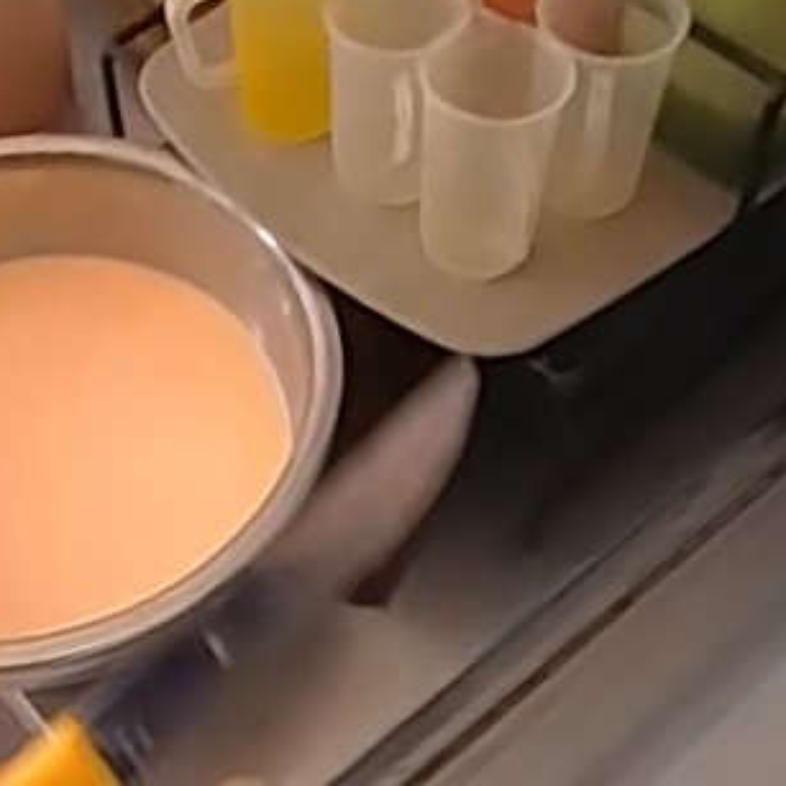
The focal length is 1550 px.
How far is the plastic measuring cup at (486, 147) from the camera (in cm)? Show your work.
Opposite edges: (513, 21), (448, 276)
Actual span ≈ 9.8 cm
Span in pixels = √((513 - 448)² + (276 - 21)²) = 263 px
Distance = focal length × actual span / span in pixels = 1550 × 9.8 / 263 = 57.8 cm
